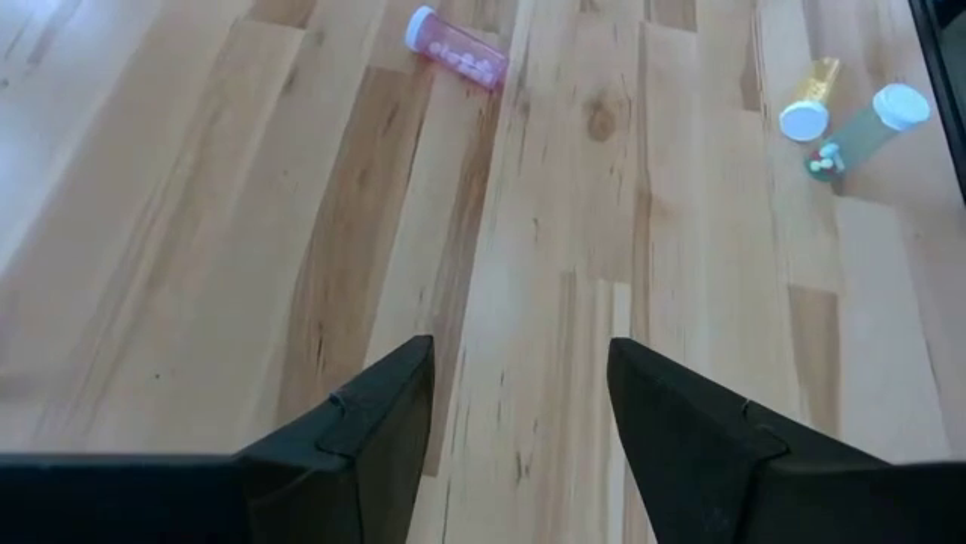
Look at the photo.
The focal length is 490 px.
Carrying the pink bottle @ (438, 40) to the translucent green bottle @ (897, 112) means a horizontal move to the right in the frame.
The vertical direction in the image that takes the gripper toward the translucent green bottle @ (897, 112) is up.
